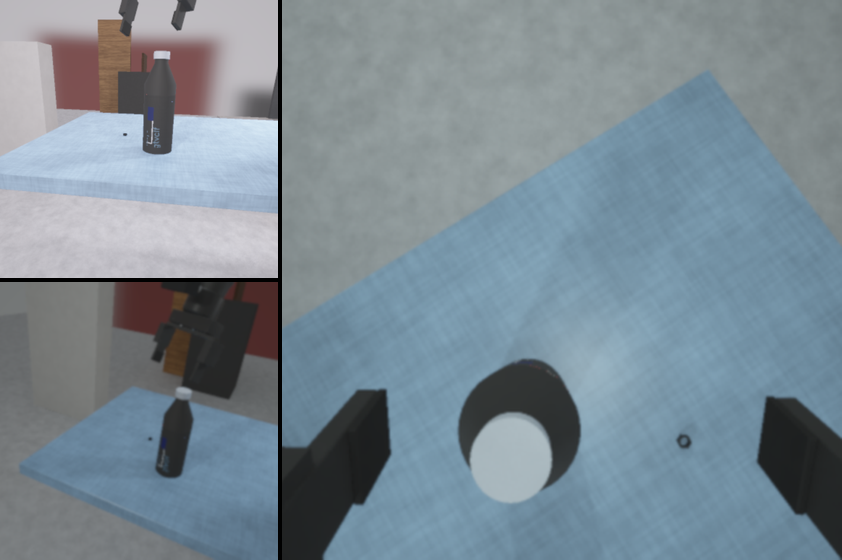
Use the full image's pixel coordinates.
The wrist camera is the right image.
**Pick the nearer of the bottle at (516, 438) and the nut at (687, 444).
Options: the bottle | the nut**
the bottle

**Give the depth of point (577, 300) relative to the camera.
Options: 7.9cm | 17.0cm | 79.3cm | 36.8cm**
36.8cm

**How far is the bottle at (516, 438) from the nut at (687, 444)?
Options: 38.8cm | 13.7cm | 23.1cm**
23.1cm

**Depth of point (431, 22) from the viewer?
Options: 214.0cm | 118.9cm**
118.9cm

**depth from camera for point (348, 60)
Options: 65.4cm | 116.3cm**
116.3cm

